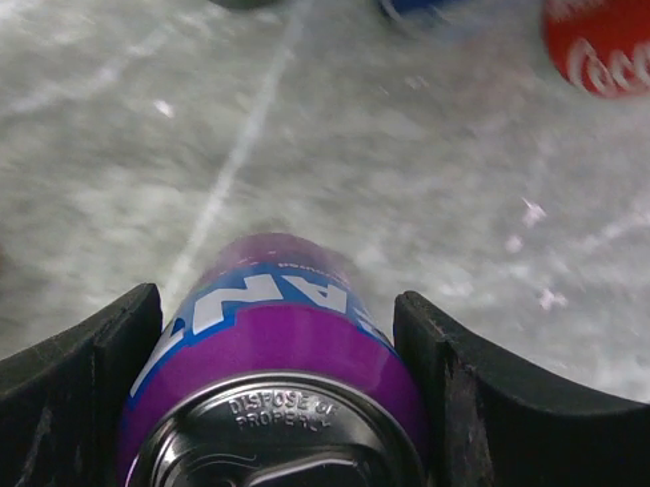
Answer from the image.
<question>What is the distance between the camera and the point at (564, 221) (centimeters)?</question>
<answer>24.1</answer>
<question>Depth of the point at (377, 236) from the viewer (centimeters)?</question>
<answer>22.7</answer>
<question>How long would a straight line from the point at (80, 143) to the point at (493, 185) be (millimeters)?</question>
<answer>173</answer>
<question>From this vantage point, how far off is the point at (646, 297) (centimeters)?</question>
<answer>25.5</answer>
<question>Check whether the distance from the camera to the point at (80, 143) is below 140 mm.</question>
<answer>No</answer>
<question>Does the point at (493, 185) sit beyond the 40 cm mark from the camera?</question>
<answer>No</answer>
